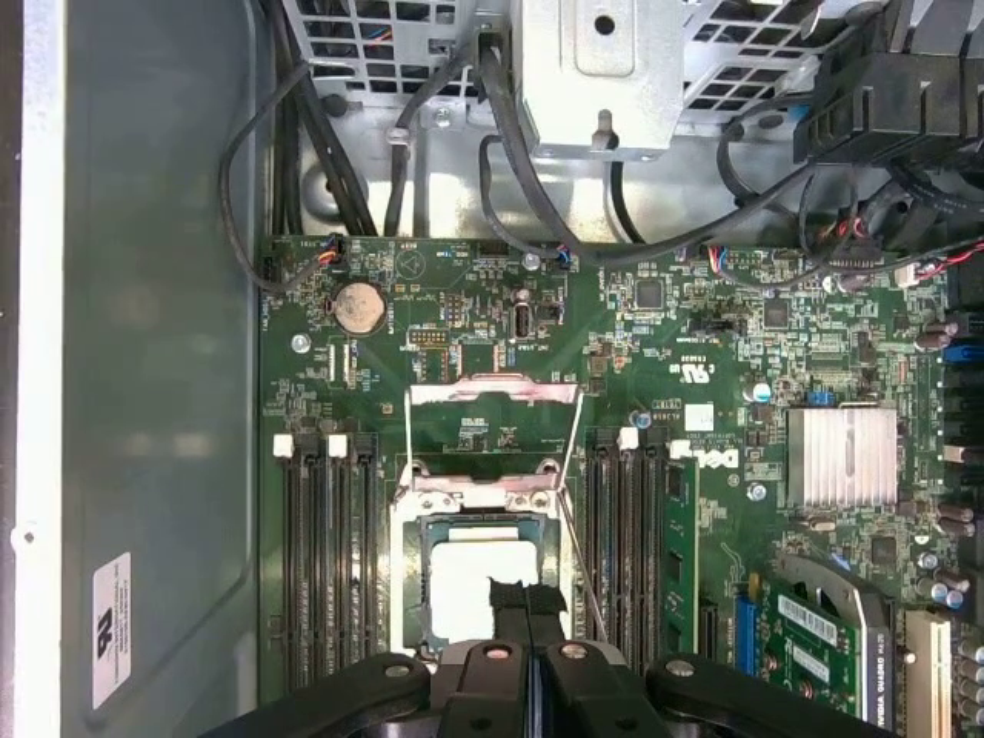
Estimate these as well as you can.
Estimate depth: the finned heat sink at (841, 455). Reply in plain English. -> Looks like 26.4cm.
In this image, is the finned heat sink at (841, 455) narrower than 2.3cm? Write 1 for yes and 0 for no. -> 0
